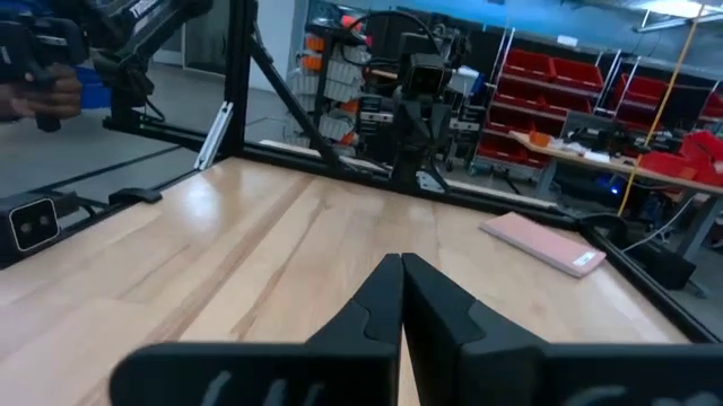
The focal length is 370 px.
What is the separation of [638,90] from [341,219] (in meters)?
4.470

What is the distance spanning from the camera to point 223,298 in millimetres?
344

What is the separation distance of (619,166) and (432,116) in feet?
7.526

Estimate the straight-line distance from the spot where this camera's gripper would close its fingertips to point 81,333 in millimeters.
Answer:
291

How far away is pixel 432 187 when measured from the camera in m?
0.728

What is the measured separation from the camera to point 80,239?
1.272ft

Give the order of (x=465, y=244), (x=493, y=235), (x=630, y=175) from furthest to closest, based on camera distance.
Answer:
(x=630, y=175) > (x=493, y=235) > (x=465, y=244)

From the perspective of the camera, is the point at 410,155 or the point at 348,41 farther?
the point at 348,41

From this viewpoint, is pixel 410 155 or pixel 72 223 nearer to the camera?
pixel 72 223

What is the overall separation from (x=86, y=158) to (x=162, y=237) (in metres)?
3.202

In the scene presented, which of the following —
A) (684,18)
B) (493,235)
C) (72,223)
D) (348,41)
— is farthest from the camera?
(684,18)

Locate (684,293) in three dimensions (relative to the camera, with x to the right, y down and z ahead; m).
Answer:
(2.183, 0.601, 2.465)

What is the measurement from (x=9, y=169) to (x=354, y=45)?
257.9cm

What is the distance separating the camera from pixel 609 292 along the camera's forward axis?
1.642 feet

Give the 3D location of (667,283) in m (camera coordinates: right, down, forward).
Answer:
(2.100, 0.541, 2.503)

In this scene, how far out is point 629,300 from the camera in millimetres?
491

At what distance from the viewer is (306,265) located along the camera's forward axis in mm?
422

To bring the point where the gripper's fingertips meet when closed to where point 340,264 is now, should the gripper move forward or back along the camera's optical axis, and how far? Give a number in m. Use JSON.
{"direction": "forward", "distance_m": 0.330}

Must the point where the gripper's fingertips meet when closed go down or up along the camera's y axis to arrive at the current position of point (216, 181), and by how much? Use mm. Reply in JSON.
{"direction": "up", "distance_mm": 59}

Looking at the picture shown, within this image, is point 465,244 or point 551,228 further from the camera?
point 551,228

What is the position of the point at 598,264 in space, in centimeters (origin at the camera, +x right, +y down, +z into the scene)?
(36.5, 9.2, 56.5)

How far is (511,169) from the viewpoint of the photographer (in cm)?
465.8

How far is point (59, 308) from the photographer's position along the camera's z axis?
0.964 feet

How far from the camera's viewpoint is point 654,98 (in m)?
3.706

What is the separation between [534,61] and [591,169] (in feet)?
5.285

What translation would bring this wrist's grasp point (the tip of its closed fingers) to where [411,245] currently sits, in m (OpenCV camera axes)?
(0.058, 0.038, 0.414)

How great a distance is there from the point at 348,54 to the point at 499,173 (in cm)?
274.2
